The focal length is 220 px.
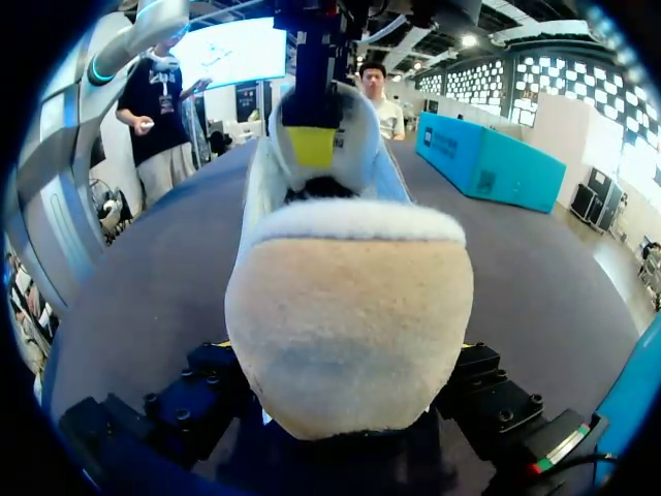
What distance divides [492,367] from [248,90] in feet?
17.914

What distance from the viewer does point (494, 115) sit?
13.297 ft

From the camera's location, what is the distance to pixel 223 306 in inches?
6.19

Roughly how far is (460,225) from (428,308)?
264mm

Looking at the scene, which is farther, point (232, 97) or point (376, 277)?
point (232, 97)

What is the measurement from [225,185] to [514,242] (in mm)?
511

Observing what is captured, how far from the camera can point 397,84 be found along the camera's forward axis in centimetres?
469.6

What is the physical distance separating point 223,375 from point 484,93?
7.371 m

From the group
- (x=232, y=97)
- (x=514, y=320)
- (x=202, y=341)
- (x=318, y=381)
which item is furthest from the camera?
(x=232, y=97)

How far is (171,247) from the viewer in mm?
213

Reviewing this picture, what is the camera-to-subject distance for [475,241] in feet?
0.798

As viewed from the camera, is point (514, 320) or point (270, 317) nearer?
point (270, 317)

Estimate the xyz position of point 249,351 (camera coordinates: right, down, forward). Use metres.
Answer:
(-0.027, 0.027, 0.052)

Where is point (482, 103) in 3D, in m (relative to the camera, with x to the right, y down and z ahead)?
(3.953, -4.310, 4.172)

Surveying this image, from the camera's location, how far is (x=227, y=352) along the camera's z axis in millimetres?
68

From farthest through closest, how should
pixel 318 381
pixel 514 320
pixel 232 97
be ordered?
pixel 232 97
pixel 514 320
pixel 318 381

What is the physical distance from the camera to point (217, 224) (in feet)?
0.831

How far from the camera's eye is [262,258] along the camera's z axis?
0.183 feet

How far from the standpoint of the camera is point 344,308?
0.165 ft

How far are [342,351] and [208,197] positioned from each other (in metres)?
0.385

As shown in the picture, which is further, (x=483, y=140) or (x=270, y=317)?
(x=483, y=140)

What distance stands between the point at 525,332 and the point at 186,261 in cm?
35.0

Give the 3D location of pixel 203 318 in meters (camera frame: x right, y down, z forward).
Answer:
(-0.115, 0.053, 0.144)
